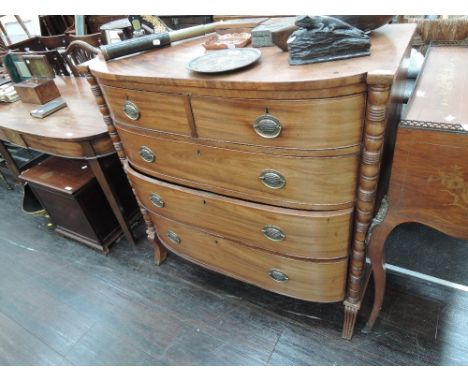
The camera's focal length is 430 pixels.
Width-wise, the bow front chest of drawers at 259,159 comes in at 116 centimetres.
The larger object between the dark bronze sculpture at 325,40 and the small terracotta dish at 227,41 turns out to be the dark bronze sculpture.
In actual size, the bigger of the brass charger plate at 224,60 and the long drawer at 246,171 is the long drawer.
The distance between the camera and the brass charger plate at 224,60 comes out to 166 centimetres.
